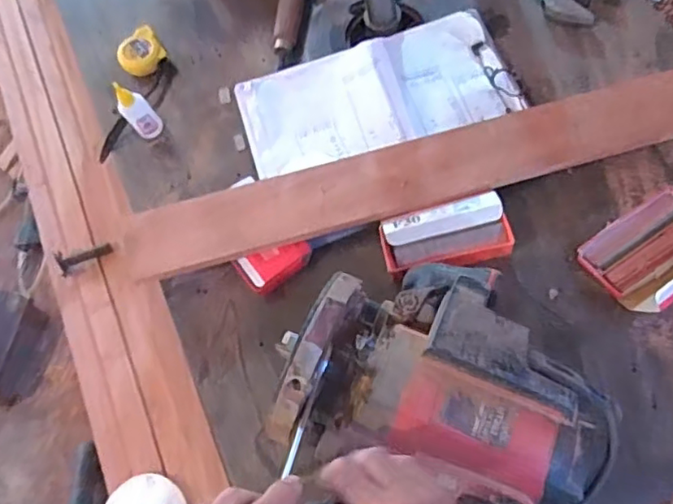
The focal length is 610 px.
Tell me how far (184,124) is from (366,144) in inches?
9.72

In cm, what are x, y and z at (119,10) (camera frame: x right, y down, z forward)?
(-31.0, -34.9, 89.4)

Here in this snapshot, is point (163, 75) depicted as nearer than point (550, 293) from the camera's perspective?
No

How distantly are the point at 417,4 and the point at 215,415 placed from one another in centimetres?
56.1

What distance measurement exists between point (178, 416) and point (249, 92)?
0.393 m

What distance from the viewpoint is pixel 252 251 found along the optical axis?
0.666m

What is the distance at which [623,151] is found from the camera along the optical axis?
64.8cm

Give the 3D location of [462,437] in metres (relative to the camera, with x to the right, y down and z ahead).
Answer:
(0.102, 0.149, 0.484)

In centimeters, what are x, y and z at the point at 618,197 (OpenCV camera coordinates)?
(30.4, -5.8, 63.7)

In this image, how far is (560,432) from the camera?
491 millimetres

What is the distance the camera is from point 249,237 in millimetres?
668

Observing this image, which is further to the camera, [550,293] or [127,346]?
[127,346]

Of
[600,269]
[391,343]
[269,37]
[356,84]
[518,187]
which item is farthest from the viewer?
[269,37]

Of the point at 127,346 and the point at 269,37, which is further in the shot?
the point at 269,37

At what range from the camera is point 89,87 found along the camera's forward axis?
2.866 ft

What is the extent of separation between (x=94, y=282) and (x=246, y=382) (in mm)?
251

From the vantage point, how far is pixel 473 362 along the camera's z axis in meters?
0.489

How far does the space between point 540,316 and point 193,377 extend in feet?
1.218

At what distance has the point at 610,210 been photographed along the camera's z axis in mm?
629

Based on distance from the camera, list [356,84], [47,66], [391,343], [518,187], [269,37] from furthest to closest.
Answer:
[47,66] → [269,37] → [356,84] → [518,187] → [391,343]

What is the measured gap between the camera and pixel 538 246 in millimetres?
638

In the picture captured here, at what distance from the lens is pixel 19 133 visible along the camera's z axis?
0.878 m

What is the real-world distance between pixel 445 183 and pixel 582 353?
0.739 ft
